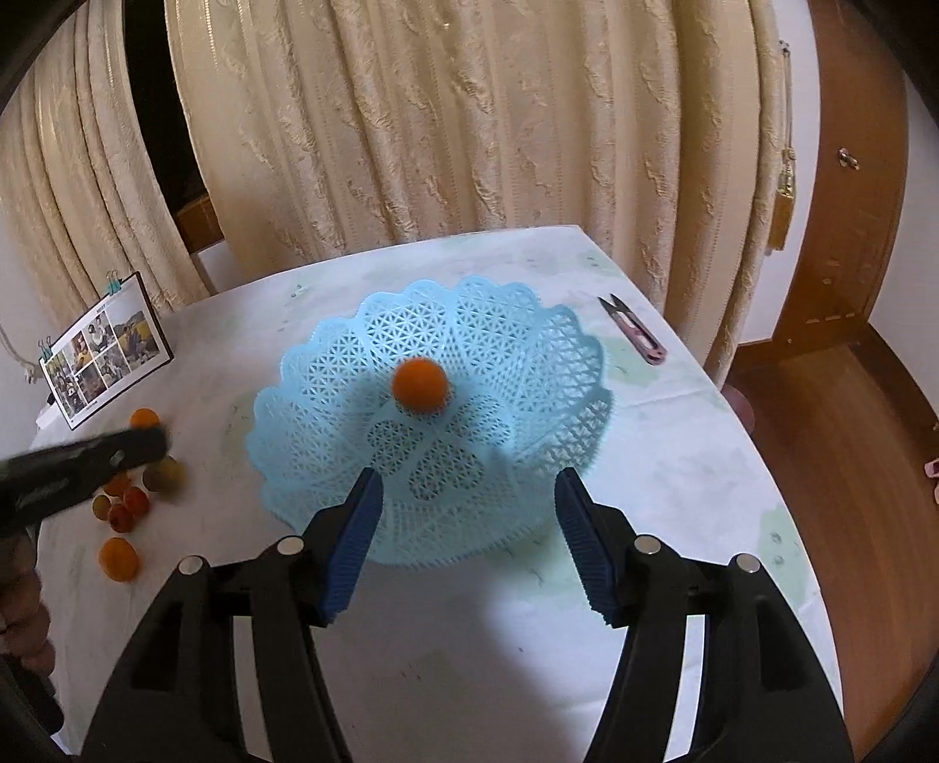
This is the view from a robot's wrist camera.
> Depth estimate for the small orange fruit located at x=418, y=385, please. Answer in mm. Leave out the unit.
232
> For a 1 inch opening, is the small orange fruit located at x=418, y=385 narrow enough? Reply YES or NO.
NO
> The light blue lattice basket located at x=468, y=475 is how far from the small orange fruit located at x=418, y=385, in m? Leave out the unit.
0.066
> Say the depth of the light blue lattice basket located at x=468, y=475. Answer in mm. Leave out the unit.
210
